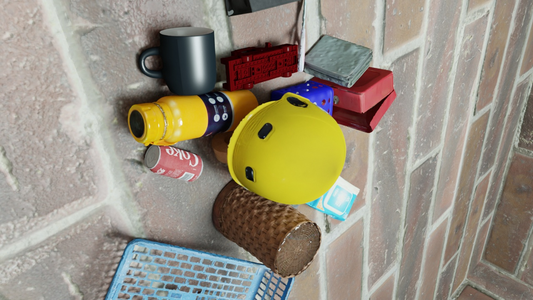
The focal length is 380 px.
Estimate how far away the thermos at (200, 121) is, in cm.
66.2
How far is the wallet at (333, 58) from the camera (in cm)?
83.7
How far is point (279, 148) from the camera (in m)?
0.630
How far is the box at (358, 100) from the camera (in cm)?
89.2
